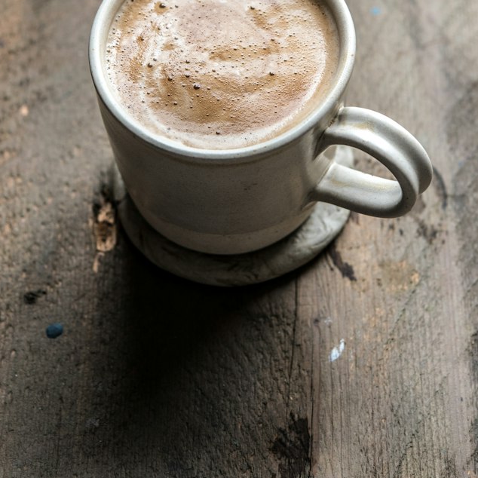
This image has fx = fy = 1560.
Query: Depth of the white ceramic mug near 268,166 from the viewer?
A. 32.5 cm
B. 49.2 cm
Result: B. 49.2 cm
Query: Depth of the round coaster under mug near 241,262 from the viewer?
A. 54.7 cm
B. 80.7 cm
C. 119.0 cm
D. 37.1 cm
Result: A. 54.7 cm
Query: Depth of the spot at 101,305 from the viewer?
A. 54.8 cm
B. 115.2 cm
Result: A. 54.8 cm
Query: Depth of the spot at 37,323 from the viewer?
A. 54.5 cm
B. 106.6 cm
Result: A. 54.5 cm
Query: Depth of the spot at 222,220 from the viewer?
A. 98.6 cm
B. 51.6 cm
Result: B. 51.6 cm
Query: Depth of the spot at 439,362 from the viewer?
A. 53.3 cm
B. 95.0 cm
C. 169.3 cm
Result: A. 53.3 cm
